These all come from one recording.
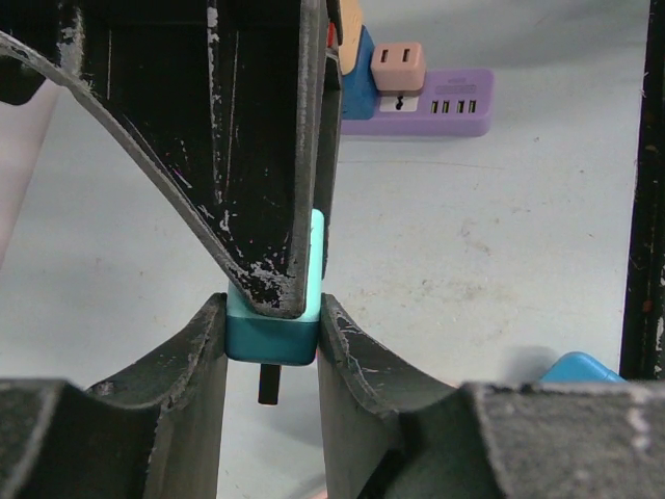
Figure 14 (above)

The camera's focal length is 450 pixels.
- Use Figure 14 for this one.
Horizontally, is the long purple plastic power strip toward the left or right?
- right
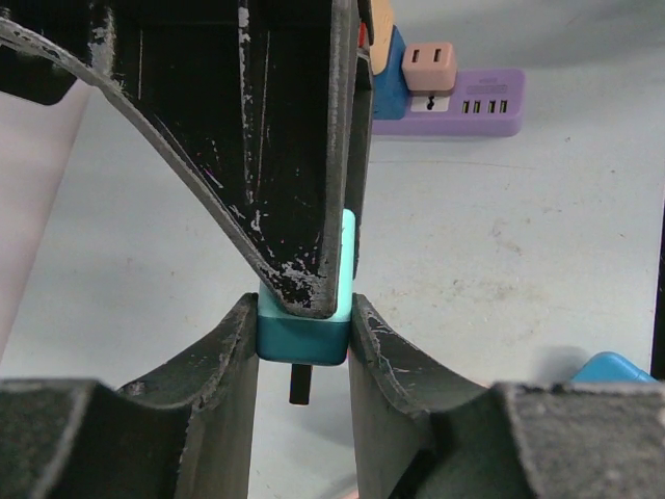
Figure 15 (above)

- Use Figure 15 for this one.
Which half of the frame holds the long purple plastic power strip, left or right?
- right
